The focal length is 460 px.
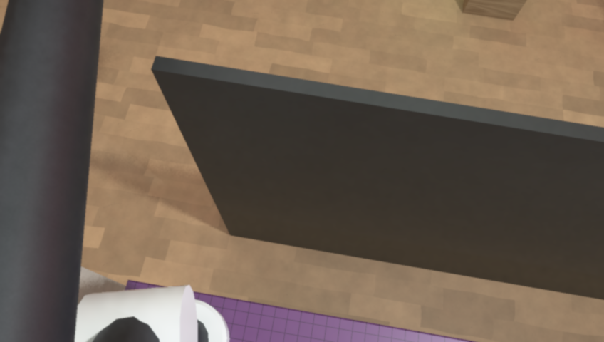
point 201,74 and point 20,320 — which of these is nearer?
point 20,320

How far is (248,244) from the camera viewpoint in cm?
129.9

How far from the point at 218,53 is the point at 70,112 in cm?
136.6

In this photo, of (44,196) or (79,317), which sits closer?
(44,196)

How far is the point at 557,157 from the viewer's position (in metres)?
0.581

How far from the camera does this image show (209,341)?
0.501 m

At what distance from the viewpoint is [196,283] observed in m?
1.254

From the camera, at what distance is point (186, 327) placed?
34.3 cm

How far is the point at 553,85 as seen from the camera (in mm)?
1534

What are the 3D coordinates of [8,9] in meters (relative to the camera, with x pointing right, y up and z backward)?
(-0.170, 0.094, -0.265)

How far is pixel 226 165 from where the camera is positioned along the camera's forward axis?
2.631 ft

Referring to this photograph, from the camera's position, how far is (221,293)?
1.246 meters

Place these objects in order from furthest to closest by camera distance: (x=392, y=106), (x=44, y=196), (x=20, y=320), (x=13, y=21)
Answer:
1. (x=392, y=106)
2. (x=13, y=21)
3. (x=44, y=196)
4. (x=20, y=320)

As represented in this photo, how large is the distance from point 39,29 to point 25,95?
48 millimetres

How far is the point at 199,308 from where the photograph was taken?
514mm

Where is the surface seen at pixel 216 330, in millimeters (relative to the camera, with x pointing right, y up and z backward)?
(-95, -177, -506)

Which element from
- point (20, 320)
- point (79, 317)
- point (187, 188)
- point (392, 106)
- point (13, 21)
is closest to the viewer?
point (20, 320)

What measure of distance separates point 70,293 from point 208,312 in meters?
0.329

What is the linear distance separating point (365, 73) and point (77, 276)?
140.4 centimetres

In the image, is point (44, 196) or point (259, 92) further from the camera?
point (259, 92)

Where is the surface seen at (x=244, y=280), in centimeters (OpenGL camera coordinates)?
(-15.9, -30.3, -126.2)

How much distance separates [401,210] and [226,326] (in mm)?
447

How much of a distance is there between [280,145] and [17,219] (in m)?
0.503
